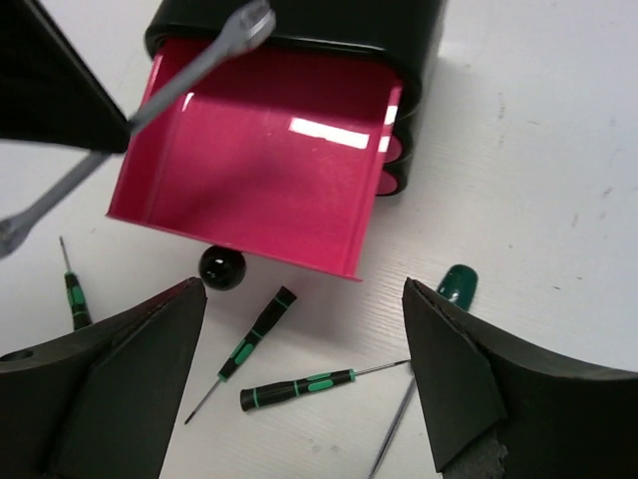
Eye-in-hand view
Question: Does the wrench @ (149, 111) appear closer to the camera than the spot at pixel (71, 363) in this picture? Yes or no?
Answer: No

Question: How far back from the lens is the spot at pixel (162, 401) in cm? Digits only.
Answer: 11.0

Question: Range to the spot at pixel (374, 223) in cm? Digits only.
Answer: 37.9

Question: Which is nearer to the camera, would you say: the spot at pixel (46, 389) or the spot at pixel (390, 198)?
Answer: spot at pixel (46, 389)

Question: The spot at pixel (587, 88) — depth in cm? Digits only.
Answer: 39.8

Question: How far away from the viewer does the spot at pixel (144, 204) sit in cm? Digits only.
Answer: 27.8

